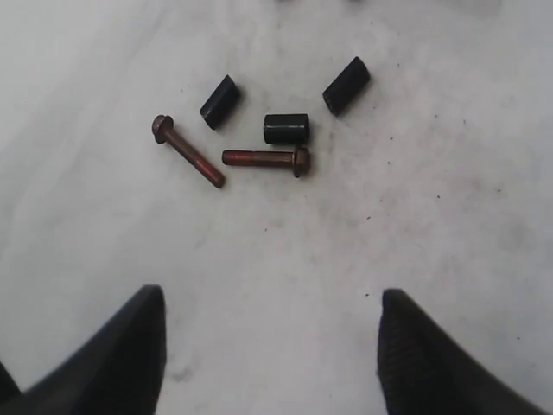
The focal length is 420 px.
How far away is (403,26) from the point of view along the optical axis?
278 mm

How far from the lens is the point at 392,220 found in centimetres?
25.9

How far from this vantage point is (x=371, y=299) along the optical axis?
0.25m

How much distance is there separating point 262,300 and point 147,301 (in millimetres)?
184

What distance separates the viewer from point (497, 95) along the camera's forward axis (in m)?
0.25

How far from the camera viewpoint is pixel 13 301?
355 millimetres

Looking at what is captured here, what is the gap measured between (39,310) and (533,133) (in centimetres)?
37.4

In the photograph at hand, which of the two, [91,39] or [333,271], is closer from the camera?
[333,271]

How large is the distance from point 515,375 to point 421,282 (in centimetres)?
6.3

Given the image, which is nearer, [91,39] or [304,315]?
[304,315]

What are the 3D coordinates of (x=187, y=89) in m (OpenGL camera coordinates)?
(-0.072, 0.078, -0.331)

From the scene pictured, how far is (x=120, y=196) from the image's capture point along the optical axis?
33.3 centimetres

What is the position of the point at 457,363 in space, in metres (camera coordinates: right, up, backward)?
(0.034, -0.033, -0.082)

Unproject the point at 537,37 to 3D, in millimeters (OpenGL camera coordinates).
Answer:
(148, 88, -247)

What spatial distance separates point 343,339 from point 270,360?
49 millimetres

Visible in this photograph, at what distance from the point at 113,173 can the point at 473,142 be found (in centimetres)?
26.0

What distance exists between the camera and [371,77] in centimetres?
27.9

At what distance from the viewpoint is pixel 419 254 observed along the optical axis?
24.8 centimetres

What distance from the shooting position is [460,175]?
25.0 centimetres

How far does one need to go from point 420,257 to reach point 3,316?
335 millimetres
